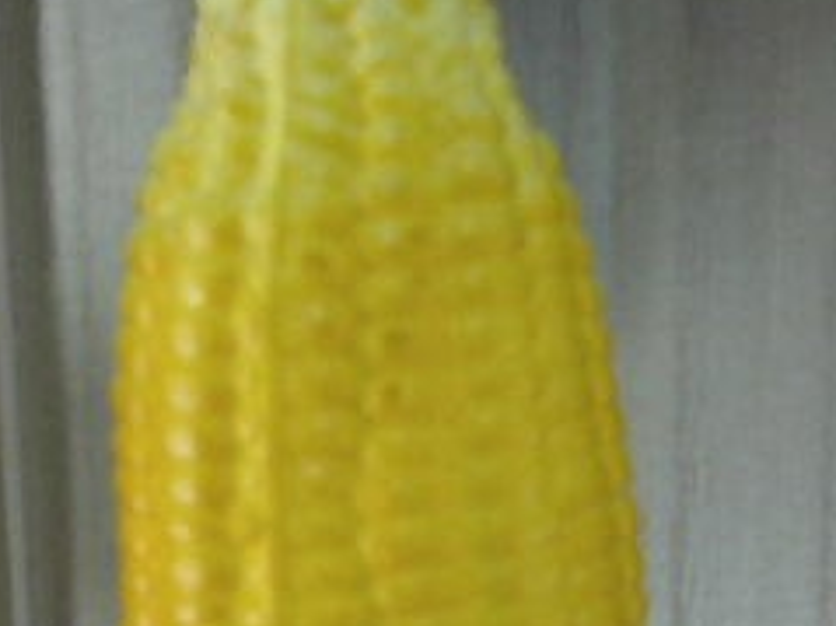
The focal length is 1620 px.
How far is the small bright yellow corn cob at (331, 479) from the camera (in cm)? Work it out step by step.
Physical size ≈ 4.2 cm
Edge pixels: (119, 485), (622, 471)
Size in pixels = √((622 - 119)² + (485 - 471)²) = 503 px
Distance from the camera = focal length × physical size / size in pixels = 1620 × 4.2 / 503 = 13.5 cm
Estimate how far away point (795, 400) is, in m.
0.217
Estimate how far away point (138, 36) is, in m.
0.201
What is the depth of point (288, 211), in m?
0.126
